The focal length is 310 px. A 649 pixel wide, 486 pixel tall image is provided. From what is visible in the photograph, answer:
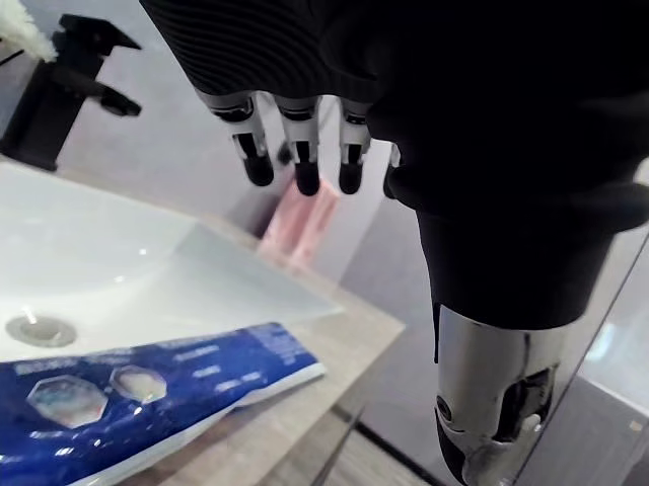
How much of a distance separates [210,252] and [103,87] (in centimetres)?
25.6

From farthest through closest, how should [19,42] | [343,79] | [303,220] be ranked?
[303,220] > [19,42] > [343,79]

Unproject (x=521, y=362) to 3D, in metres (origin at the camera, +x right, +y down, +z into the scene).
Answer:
(0.038, 0.023, 0.062)

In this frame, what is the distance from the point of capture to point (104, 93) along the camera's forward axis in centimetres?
31.2

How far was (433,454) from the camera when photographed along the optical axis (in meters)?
1.538

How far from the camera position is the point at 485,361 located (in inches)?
2.51

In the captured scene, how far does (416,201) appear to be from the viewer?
5.7cm

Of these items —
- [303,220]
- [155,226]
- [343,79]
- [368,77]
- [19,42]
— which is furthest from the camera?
[303,220]

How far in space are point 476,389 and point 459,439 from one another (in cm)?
2.6

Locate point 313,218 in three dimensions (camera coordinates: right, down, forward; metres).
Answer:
(-0.059, -0.099, 0.914)

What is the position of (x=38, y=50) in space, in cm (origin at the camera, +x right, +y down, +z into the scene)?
(-30.5, -20.7, 31.2)

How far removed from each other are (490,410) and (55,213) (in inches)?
17.15

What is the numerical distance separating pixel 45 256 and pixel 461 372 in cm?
43.0

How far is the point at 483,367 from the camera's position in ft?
0.213

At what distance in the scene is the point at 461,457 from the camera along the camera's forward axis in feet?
0.292

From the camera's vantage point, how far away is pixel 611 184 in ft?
0.146

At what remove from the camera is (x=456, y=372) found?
7.0 cm

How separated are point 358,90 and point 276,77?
0.024 meters

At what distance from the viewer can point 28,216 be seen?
0.312 m

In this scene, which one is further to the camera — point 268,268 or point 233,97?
point 268,268

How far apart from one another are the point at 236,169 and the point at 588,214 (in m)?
0.750

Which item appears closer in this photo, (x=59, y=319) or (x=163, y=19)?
(x=163, y=19)

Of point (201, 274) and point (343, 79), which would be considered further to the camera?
point (201, 274)
